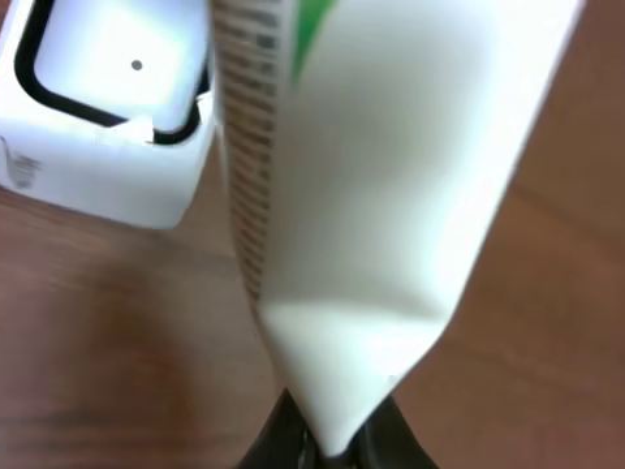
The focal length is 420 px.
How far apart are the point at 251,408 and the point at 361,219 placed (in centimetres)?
3.7

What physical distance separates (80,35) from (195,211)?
108mm

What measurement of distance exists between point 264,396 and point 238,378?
179 millimetres

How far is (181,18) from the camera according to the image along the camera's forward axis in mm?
200

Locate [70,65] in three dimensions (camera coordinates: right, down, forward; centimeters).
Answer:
(-10.3, -7.2, 18.5)

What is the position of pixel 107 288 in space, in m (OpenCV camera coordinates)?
(-0.108, 0.029, 0.230)

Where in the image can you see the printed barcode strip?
(242, 155)

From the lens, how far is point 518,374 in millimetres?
336

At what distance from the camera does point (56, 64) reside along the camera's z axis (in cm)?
18.3

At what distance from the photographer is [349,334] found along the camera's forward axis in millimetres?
71

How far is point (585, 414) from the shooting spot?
358 mm

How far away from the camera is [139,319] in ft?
0.763

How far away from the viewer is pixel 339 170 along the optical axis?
61 mm

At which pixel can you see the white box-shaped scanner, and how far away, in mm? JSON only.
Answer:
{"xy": [94, 117], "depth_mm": 186}

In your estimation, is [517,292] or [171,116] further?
[517,292]

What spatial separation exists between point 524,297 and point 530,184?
0.385 ft

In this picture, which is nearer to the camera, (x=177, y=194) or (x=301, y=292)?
(x=301, y=292)

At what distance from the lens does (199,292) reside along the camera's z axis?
24.9cm

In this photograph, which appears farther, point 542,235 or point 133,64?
point 542,235

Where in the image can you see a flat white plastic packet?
[393, 196]
